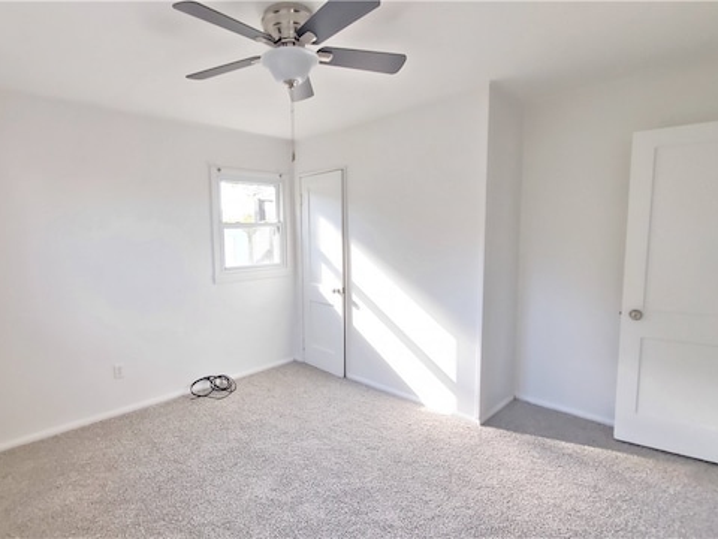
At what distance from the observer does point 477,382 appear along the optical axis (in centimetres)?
300

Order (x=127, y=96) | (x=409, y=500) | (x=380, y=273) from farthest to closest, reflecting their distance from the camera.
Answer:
(x=380, y=273), (x=127, y=96), (x=409, y=500)

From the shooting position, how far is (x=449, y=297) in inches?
122

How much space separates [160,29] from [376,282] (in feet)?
7.96

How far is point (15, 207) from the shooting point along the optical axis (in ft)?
7.82

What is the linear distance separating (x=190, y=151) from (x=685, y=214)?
11.7 ft

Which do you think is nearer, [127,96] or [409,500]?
[409,500]

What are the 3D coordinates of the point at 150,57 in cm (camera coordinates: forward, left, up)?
(203, 115, 116)

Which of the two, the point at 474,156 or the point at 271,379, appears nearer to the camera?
the point at 474,156

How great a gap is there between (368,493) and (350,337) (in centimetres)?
174

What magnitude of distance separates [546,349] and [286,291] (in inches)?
97.6

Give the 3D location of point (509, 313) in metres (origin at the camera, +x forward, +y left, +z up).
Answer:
(3.28, -1.18, -0.35)

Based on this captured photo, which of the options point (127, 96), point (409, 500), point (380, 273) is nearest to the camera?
point (409, 500)

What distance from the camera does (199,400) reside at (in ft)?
10.7

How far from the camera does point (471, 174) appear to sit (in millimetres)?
2903

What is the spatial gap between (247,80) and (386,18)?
3.41 feet

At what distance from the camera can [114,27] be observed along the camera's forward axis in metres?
1.72

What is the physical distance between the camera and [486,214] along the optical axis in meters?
2.88

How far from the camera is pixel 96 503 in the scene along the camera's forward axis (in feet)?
6.45

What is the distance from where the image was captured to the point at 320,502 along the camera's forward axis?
6.83ft

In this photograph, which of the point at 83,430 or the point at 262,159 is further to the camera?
the point at 262,159

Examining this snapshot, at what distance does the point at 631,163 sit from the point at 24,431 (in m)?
4.43

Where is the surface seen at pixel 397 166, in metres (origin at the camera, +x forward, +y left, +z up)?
(3.30, -0.30, 0.85)
